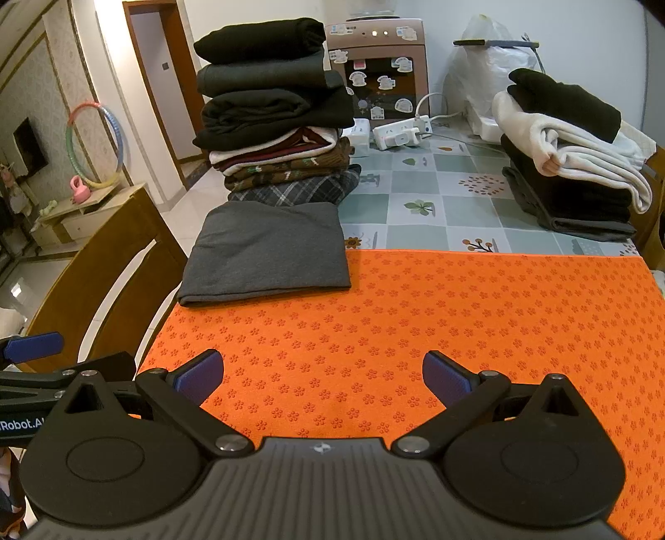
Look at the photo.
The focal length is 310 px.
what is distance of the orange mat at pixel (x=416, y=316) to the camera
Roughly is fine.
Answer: approx. 14 inches
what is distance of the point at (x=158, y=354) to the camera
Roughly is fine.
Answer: approx. 15 inches
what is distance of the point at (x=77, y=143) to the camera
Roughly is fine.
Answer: approx. 83 inches
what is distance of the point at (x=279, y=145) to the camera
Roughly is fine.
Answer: approx. 18 inches
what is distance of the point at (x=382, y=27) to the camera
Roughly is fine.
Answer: approx. 24 inches
